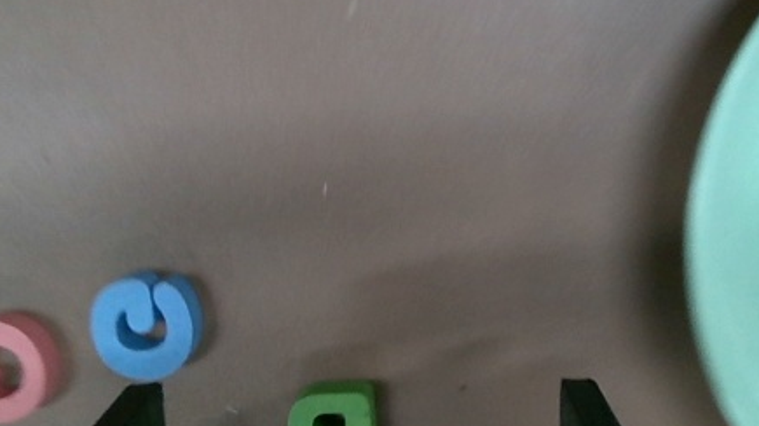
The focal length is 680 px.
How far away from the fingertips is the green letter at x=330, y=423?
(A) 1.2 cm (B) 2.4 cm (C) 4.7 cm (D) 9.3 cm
(C)
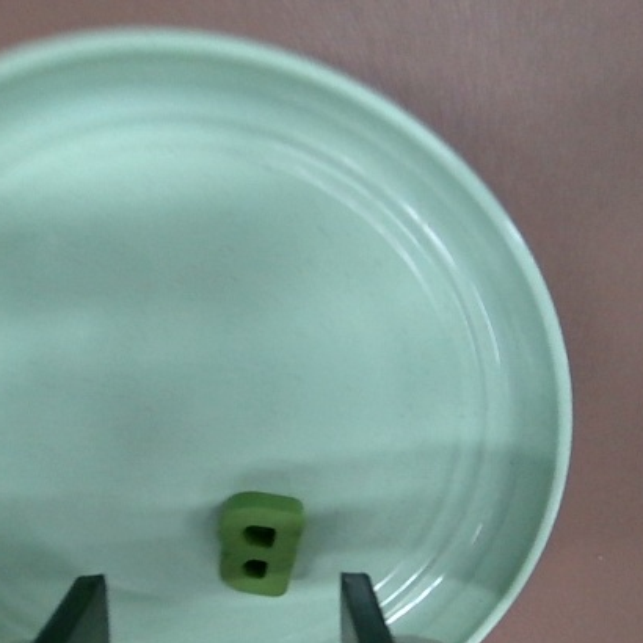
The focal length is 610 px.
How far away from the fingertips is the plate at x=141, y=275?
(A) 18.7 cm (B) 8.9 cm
(B)
